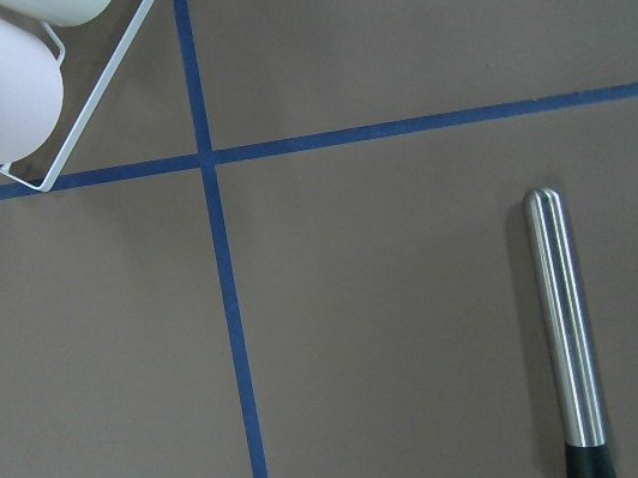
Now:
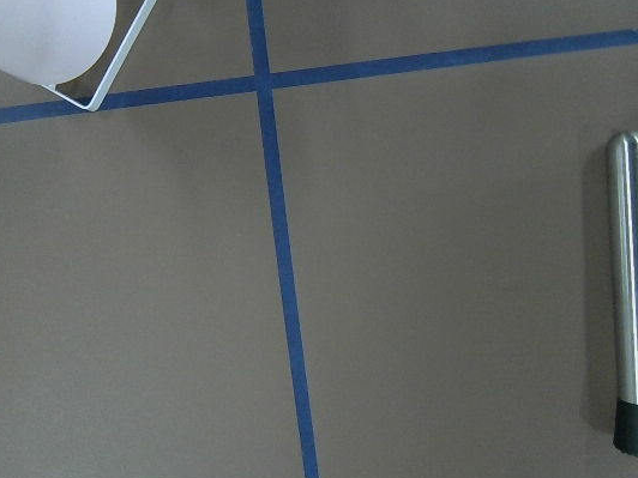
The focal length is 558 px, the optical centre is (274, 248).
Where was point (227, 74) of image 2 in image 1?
[172, 153]
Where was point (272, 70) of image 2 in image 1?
[214, 147]
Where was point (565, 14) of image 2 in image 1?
[472, 90]
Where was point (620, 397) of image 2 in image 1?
[567, 441]
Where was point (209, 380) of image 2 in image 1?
[163, 452]
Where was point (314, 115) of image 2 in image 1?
[255, 186]
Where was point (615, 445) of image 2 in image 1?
out of view
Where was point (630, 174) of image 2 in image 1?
[546, 226]
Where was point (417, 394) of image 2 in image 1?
[373, 453]
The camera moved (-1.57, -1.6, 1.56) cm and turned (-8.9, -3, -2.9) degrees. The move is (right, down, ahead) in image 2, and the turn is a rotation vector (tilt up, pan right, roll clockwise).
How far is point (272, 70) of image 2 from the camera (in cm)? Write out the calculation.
In image 1: (214, 147)
Lens distortion: small
Without the rotation = (214, 147) rotated by (8.9, 3, 2.9) degrees = (249, 52)
Shift in x = 249 − 272 = -23 px
Pixels from centre = 249 − 274 = -25 px
Depth = (focal length × move right − pixels from centre × move ahead) / shift = (558 × (-1.57) − (-25) × 1.56) / (-23) = (-876.06 − (-39)) / (-23) = -837.06 / (-23) = 36.4 cm
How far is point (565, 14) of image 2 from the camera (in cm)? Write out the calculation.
In image 1: (472, 90)
Lens distortion: small
Without the rotation = (472, 90) rotated by (8.9, 3, 2.9) degrees = (529, -1)
Shift in x = 529 − 565 = -36 px
Pixels from centre = 529 − 274 = 255 px
Depth = (focal length × move right − pixels from centre × move ahead) / shift = (558 × (-1.57) − 255 × 1.56) / (-36) = (-876.06 − 397.8) / (-36) = -1273.86 / (-36) = 35.4 cm
